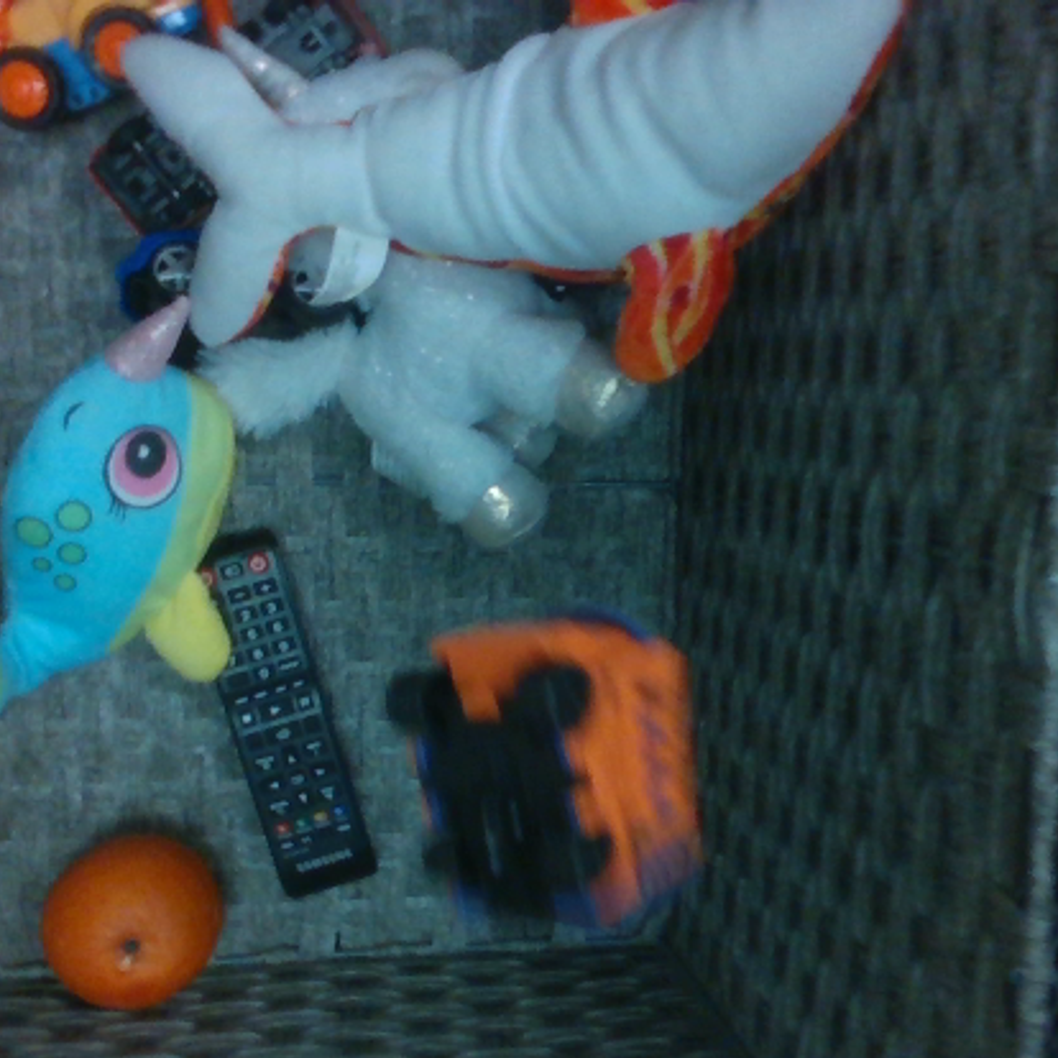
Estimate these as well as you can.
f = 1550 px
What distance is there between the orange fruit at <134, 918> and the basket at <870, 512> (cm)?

33.7

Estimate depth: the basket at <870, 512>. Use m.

0.496

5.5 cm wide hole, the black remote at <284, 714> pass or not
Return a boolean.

True

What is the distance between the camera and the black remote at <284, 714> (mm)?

658

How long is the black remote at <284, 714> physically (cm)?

15.8

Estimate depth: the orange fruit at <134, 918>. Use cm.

62.3

